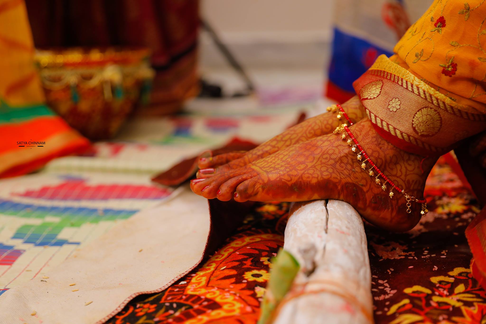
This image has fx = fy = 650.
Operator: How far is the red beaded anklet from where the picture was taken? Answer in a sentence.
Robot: I'd estimate 61.1 cm.
